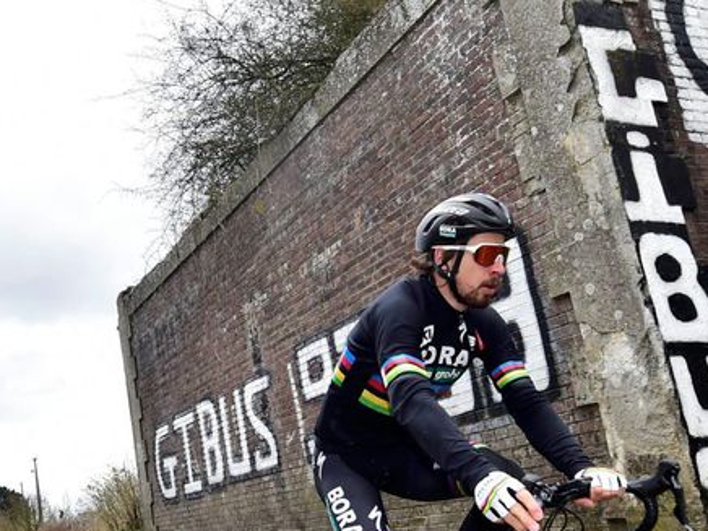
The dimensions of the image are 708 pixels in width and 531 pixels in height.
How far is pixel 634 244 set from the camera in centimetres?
595

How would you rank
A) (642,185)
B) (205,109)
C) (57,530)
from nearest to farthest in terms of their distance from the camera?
(642,185)
(205,109)
(57,530)

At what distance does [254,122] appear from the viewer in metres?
13.8

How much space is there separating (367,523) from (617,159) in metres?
3.81

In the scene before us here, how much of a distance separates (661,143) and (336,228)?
3114mm

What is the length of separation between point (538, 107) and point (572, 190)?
68cm

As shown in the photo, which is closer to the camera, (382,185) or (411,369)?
(411,369)

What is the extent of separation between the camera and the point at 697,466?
221 inches

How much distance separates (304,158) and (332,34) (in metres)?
4.50

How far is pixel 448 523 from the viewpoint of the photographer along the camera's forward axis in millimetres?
6995

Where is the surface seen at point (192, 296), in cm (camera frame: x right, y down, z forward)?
(-233, 45, 1163)

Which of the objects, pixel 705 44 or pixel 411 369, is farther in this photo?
pixel 705 44

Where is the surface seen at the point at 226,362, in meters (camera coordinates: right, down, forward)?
(-1.70, 1.28, 10.70)

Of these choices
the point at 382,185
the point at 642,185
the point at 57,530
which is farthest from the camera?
the point at 57,530

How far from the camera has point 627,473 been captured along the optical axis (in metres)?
5.65

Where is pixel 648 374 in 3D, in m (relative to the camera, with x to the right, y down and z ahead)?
(1.82, 0.73, 5.73)

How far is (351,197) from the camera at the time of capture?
8307 mm

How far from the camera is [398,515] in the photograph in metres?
7.71

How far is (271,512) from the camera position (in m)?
9.75

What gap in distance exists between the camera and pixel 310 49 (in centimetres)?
1322

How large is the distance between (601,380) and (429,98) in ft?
9.28

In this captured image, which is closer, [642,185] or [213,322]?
[642,185]

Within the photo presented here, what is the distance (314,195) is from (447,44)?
2287 millimetres
